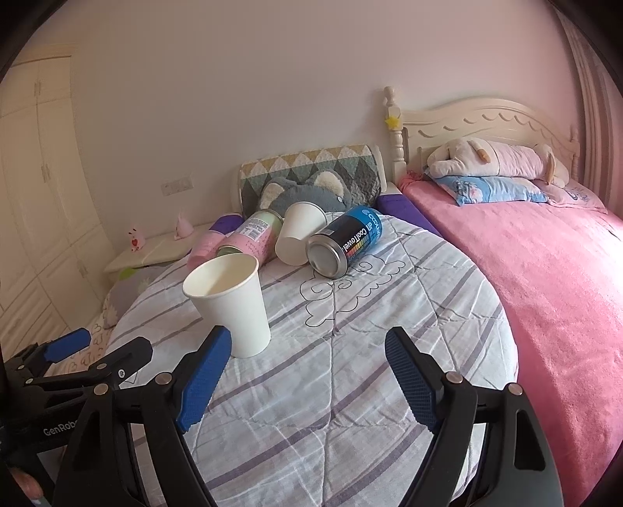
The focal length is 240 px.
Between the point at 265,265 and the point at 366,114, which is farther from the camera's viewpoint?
the point at 366,114

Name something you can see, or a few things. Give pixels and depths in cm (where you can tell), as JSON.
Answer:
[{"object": "pink bed", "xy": [544, 293]}, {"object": "blue can", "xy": [344, 242], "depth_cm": 28.5}]

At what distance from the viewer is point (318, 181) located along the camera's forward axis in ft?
3.149

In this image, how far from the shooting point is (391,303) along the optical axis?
249mm

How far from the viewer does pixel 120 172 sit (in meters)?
1.227

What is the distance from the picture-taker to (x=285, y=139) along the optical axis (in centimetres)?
113.0

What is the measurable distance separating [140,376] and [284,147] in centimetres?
121.7

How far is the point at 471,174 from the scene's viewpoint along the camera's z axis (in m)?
0.852

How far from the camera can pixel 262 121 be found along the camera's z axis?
3.548 ft

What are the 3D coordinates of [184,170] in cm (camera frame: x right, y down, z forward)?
(-74.1, -58.7, 123.9)

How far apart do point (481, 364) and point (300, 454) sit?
0.165 m

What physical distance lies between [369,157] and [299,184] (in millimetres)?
353

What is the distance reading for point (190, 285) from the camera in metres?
0.203

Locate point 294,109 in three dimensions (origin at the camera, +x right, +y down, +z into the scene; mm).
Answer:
(-63, -810, 1039)

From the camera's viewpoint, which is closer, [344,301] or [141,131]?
[344,301]

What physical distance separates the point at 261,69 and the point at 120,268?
1420 mm

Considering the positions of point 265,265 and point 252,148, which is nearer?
point 265,265

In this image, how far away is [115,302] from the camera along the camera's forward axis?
98.2cm
